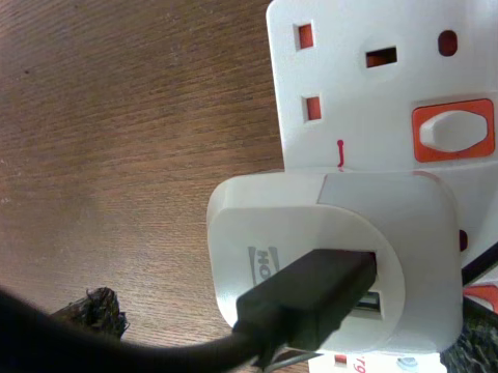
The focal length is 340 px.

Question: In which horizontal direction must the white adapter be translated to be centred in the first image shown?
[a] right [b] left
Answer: b

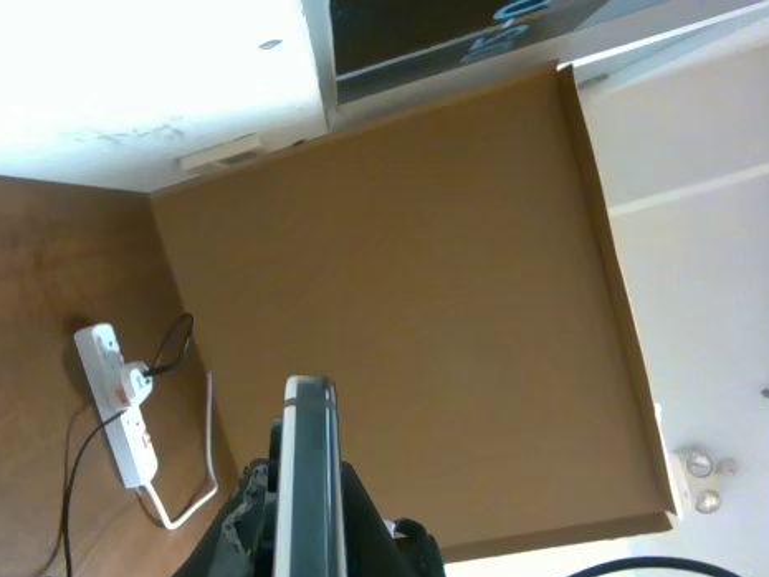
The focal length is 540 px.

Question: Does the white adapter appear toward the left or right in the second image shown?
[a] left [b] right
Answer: a

